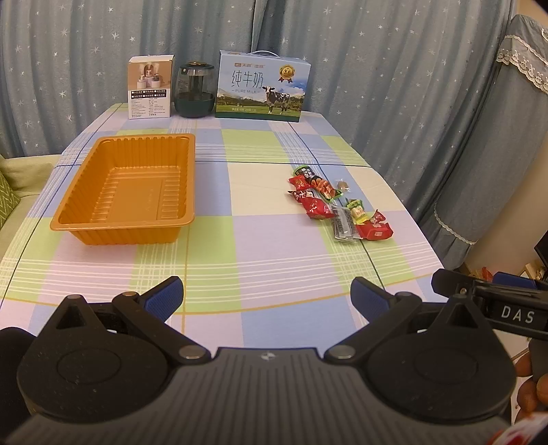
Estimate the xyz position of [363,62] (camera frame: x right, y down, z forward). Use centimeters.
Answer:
(39.3, -63.3, 85.7)

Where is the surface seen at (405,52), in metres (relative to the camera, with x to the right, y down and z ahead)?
(0.631, -0.751, 0.869)

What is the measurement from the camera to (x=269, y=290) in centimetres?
33.6

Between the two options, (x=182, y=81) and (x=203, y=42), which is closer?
(x=182, y=81)

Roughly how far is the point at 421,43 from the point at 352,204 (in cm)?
101.3

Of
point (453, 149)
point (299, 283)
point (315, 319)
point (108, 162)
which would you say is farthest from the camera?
point (453, 149)

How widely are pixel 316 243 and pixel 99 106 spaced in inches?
39.18

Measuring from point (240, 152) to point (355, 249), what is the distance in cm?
35.1

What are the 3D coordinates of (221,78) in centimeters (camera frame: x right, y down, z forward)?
(-13.7, -40.6, 66.4)

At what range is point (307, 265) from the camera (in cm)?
37.8

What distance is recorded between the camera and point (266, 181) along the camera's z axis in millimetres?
527

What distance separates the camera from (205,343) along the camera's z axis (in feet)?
0.87

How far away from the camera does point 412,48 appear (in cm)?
84.8

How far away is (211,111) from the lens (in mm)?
752

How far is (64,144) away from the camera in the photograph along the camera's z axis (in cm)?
85.9

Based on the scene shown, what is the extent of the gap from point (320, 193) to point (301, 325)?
297 millimetres

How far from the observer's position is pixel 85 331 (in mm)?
57

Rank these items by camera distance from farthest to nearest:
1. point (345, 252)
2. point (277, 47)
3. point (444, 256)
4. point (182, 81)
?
point (444, 256)
point (277, 47)
point (182, 81)
point (345, 252)

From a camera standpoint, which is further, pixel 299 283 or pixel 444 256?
pixel 444 256

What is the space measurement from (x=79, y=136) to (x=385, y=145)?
1367 mm

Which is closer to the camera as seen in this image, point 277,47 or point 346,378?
point 346,378

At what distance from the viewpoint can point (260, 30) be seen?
0.74 metres

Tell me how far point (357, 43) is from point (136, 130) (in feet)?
2.88
